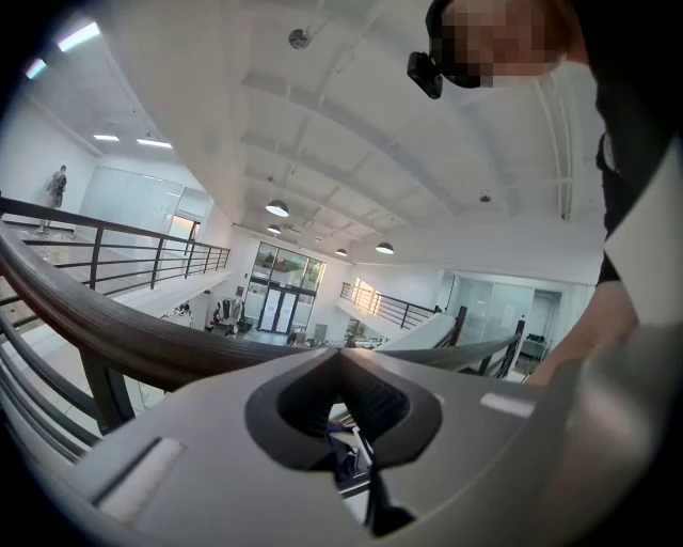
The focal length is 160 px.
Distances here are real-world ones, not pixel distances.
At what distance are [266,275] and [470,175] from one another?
22.973 feet

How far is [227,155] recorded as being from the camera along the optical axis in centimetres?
229.1

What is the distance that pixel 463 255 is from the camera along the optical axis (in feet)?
9.999

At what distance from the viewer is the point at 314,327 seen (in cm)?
723.4

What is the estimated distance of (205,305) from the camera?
16.023ft

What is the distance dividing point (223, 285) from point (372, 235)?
235.94 inches

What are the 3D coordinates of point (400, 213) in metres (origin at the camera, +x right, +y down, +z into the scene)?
(1.571, -1.636, 3.955)

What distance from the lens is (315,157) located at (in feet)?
9.447

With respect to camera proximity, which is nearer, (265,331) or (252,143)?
(252,143)

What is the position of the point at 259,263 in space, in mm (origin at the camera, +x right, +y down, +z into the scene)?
(-3304, -470, 6108)

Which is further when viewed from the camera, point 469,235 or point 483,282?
point 483,282

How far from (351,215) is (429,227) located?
7.408 feet

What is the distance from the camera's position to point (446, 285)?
424.6 centimetres

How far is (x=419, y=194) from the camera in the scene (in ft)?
10.386

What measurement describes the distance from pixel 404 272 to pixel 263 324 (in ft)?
19.737

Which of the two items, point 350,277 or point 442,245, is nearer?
point 442,245

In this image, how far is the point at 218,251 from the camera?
4381 millimetres

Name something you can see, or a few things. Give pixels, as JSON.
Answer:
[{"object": "handrail", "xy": [116, 327]}]
